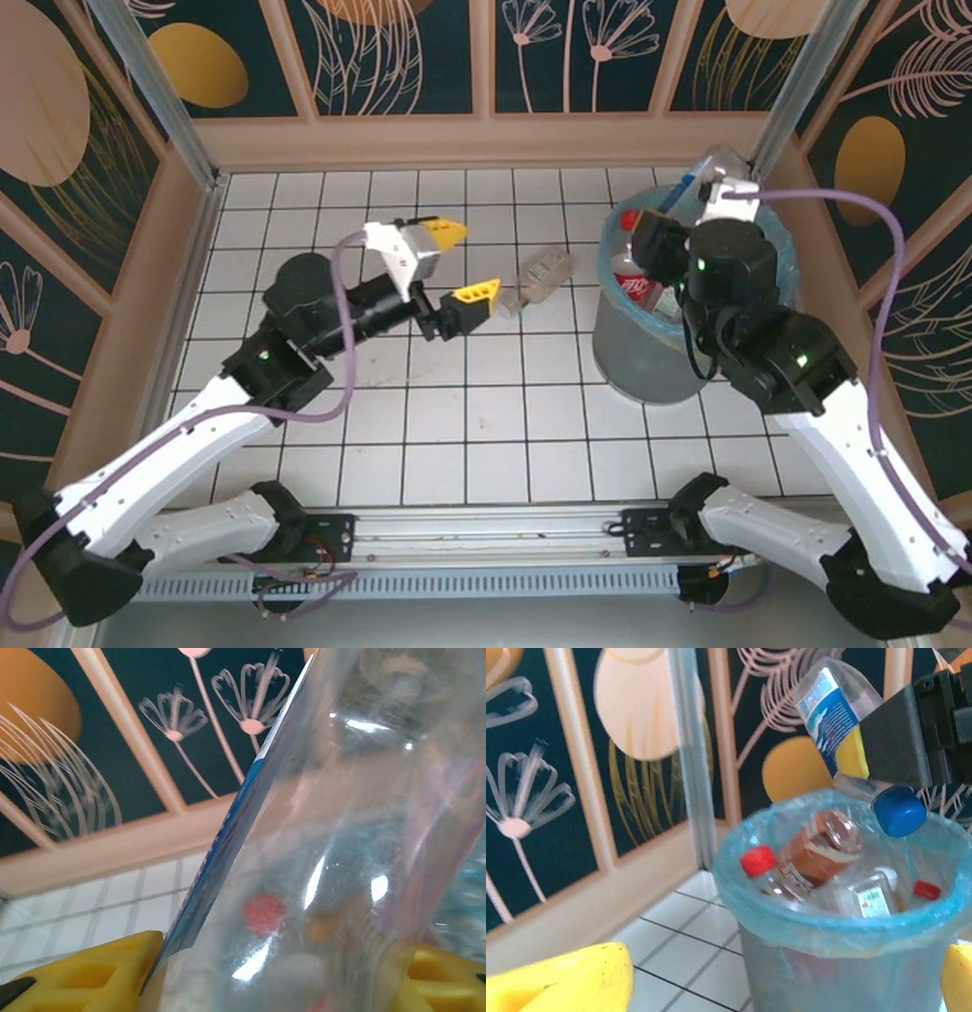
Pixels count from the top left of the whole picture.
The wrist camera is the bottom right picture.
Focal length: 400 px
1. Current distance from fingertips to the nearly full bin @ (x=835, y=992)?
about 27.3cm
